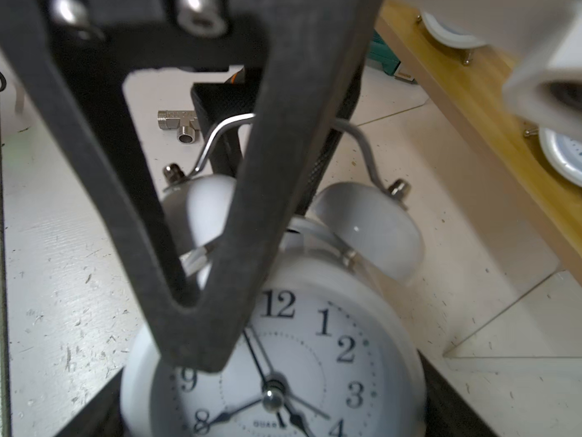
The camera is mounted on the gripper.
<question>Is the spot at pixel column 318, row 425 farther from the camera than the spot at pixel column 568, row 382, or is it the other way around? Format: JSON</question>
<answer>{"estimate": "spot at pixel column 568, row 382"}</answer>
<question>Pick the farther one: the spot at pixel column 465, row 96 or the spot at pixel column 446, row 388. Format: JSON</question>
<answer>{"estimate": "spot at pixel column 465, row 96"}</answer>
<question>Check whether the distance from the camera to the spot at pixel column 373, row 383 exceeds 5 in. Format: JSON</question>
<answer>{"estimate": false}</answer>
